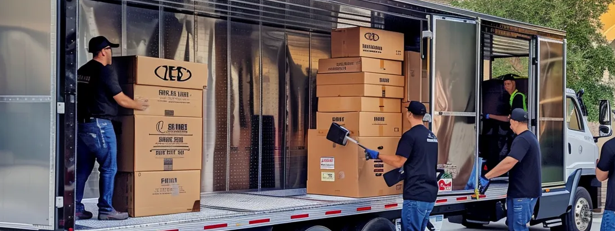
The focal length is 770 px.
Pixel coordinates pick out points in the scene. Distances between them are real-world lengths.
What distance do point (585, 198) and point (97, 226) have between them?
7.62 m

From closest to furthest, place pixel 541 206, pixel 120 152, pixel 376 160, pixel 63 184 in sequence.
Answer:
pixel 63 184, pixel 120 152, pixel 376 160, pixel 541 206

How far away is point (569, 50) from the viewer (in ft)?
52.7

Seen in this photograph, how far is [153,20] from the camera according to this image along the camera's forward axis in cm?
844

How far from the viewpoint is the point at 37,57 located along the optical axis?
536cm

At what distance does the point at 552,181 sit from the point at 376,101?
3.23 m

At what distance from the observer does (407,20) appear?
858cm

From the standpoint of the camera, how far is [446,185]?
27.2 ft

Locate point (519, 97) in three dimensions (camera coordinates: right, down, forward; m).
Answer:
(2.66, -0.23, 9.51)

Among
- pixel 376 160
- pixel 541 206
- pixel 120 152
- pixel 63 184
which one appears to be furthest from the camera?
pixel 541 206

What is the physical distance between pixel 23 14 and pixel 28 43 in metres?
0.20

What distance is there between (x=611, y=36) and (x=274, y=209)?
1855 cm

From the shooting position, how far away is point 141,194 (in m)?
6.15

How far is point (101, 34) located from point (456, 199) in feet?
13.5

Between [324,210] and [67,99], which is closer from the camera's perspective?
[67,99]

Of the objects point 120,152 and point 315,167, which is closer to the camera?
point 120,152

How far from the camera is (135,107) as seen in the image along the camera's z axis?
617 cm

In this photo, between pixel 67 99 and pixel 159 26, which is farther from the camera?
pixel 159 26

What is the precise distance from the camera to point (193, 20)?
8768 mm

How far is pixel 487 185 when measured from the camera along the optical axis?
8586mm

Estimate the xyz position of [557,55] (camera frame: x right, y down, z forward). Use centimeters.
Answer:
(330, -79, 997)

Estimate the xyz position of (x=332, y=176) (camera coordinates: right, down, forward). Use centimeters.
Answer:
(27, 64, 802)

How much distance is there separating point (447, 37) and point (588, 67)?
9.43 metres
